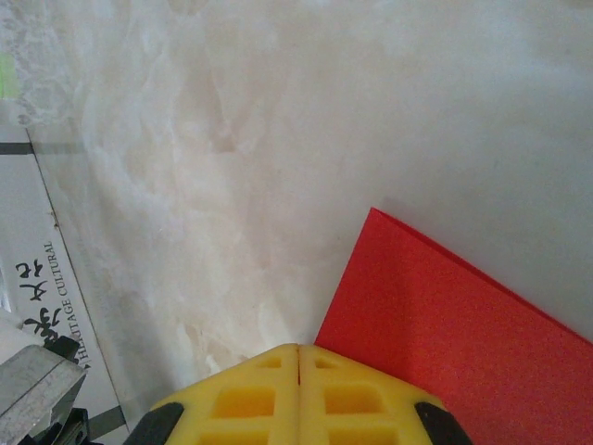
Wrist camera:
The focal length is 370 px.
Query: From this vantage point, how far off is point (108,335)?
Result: 0.224 m
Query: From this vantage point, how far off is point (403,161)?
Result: 0.068 m
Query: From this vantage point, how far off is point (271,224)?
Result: 0.098 m
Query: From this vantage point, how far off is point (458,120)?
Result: 0.060 m
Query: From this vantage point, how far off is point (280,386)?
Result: 0.069 m
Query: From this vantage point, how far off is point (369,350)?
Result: 0.078 m
